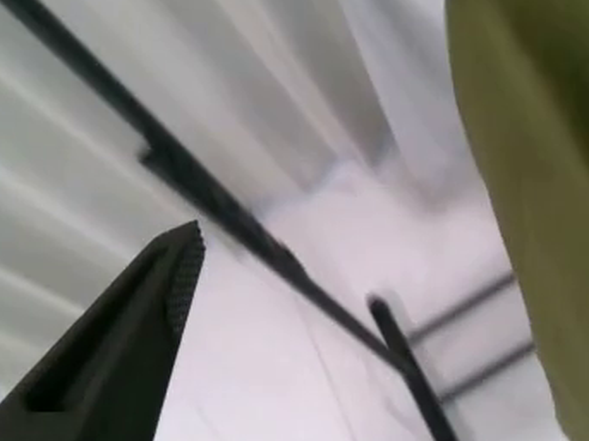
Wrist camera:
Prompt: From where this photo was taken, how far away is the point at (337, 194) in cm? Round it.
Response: 146 centimeters

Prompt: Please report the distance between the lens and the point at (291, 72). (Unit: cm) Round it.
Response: 126 centimeters

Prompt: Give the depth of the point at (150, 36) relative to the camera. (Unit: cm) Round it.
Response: 114 centimeters

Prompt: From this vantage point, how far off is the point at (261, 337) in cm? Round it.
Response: 135 centimeters

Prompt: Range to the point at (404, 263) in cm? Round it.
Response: 125 centimeters

